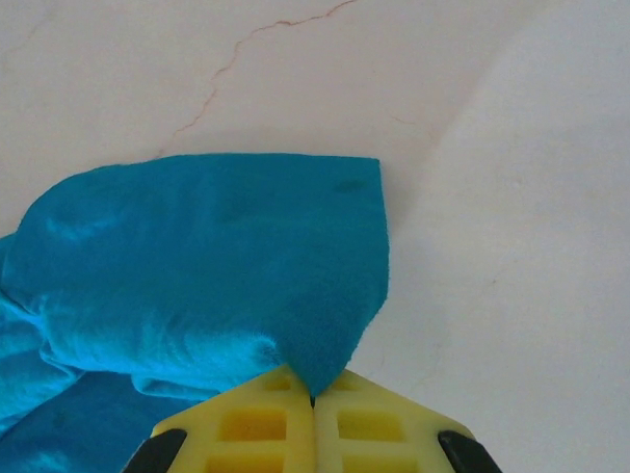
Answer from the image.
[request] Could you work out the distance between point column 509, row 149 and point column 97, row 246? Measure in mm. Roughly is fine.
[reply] 202
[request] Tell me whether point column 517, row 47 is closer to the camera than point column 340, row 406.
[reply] No
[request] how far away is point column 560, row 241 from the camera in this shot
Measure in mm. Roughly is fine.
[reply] 179
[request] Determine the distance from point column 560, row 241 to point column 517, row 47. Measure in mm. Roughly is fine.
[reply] 91
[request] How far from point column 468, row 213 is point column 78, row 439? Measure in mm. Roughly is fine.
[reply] 221
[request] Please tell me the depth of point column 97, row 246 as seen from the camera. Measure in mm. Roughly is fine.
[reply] 200
